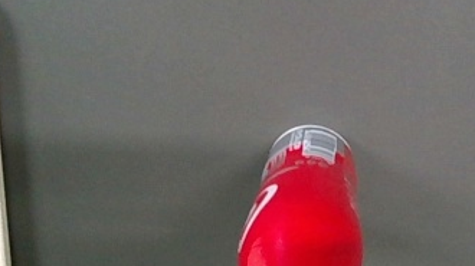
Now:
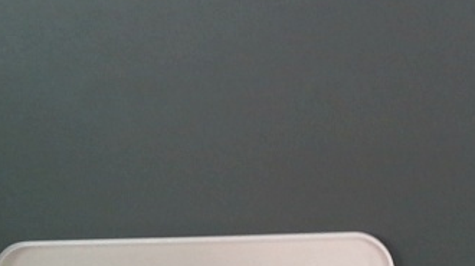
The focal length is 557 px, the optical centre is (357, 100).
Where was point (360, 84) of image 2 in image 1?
out of view
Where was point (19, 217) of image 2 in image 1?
out of view
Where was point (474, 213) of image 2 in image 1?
out of view
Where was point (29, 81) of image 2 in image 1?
out of view
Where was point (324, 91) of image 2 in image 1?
out of view
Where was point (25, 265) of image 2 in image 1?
out of view
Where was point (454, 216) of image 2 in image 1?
out of view
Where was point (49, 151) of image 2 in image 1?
out of view
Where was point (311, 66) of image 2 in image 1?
out of view
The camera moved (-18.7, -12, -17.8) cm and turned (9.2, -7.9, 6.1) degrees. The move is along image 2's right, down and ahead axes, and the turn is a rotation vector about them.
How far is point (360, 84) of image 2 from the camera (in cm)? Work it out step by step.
Same point in image 1: out of view, so can't triangulate
Depth ≈ 49.7 cm
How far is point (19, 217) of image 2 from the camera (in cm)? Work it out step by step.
Same point in image 1: out of view, so can't triangulate
Depth ≈ 52.2 cm
